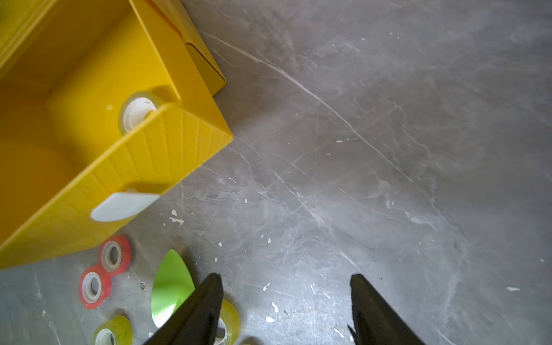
Is the bright green plastic trowel currently positioned left of the claw?
A. Yes
B. No
Answer: A
Which vertical direction in the image takes the gripper toward the bright green plastic trowel, down or up?
A. down
B. up
Answer: A
As pictured, is the red tape roll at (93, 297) to the left or the right of the gripper fingers?
A. right
B. left
Answer: B
up or down in the image to move the gripper away from the red tape roll?
A. up
B. down
Answer: A
Is advancing the gripper 22 centimeters too little to take its fingertips up to the bright green plastic trowel?
A. Yes
B. No
Answer: B
